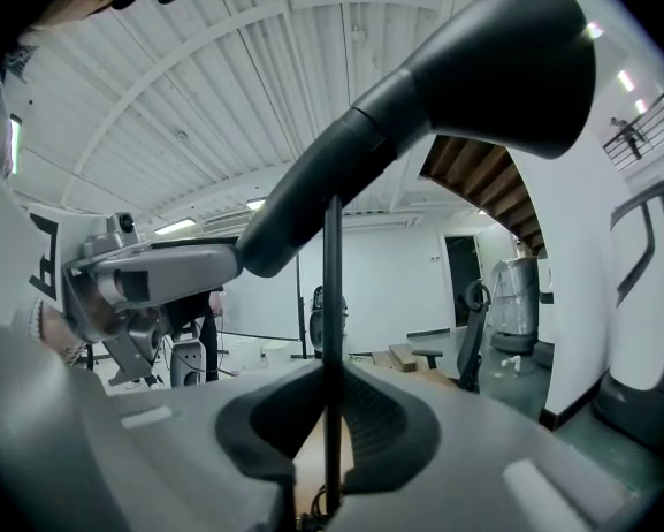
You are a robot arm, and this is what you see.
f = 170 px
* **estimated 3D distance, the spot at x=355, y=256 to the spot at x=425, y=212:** 1.6 m.
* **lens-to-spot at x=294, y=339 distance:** 1.3 m.
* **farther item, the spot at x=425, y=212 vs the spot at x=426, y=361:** The spot at x=425, y=212.
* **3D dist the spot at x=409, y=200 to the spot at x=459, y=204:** 1.0 m.
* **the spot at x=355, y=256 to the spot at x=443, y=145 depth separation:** 1.8 m.
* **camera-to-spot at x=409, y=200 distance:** 2.8 m.
